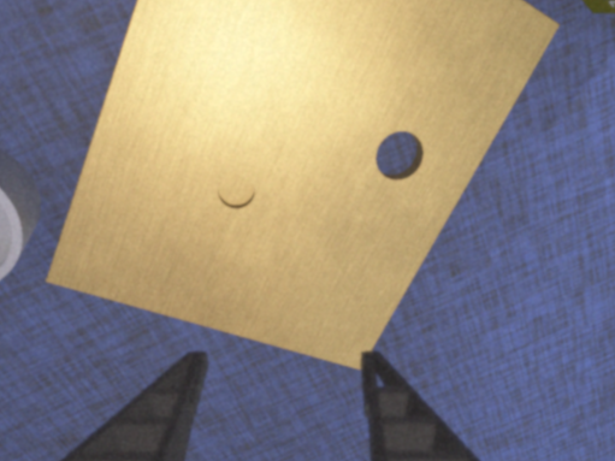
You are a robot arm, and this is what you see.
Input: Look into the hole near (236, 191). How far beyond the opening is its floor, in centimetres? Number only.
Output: 0.6
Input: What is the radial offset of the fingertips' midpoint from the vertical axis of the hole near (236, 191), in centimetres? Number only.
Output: 0.8
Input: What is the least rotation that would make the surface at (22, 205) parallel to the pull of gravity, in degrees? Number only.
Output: 5
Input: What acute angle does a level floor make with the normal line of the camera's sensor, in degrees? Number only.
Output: 66
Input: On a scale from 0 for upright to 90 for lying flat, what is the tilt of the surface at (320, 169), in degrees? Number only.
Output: 90
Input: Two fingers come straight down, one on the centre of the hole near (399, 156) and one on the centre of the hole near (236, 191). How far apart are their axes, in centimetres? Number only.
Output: 8.5
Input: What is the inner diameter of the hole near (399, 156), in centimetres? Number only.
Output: 2.6
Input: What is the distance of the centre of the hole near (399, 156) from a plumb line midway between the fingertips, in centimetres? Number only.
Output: 7.7
